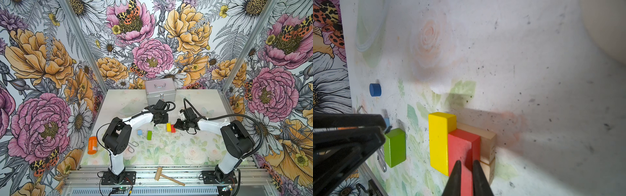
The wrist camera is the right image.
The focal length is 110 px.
Lining the jaws up with the tan bars near (487, 146) requires a translation of 2 cm right and 1 cm up.
